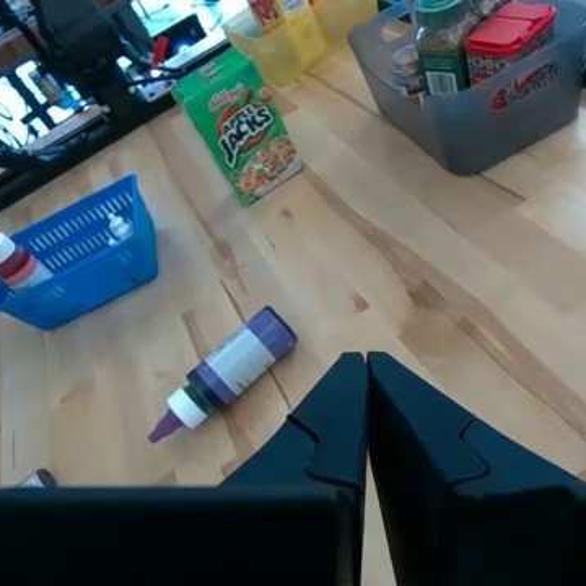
the green cereal box width, estimated: 2.7 inches
measured distance the purple-capped bottle @ x=264, y=341 to the green cereal box @ x=223, y=96: 8.9 inches
the green cereal box longest dimension: 5.0 inches
more distant of the green cereal box / the purple-capped bottle: the green cereal box
